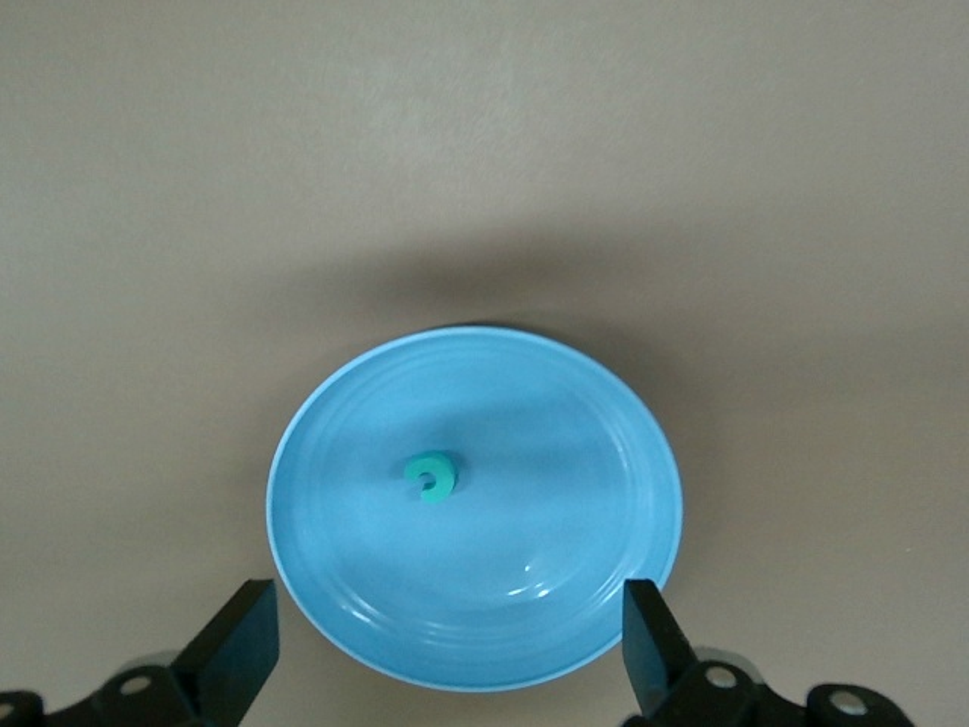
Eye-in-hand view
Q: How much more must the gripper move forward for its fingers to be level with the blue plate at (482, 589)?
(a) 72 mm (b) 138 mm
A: b
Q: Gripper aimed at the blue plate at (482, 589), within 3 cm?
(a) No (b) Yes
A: a
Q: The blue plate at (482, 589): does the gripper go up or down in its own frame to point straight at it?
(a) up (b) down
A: b
